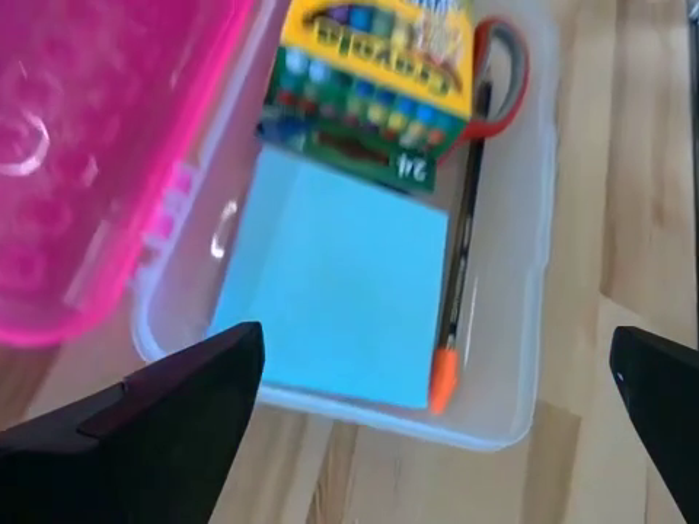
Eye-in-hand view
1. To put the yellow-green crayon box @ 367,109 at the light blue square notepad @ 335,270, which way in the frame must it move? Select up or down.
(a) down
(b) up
a
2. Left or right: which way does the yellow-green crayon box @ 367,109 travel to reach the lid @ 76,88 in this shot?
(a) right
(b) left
b
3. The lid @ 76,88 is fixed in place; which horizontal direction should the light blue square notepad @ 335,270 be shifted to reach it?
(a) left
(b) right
a
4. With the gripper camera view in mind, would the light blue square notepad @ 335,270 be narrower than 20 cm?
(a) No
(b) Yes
b
